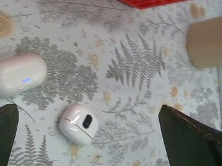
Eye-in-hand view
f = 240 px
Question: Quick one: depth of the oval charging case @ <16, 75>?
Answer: Roughly 9.8 in.

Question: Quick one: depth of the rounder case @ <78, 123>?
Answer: Roughly 11.9 in.

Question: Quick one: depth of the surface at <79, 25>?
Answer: Roughly 13.5 in.

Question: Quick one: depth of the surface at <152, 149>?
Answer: Roughly 17.3 in.

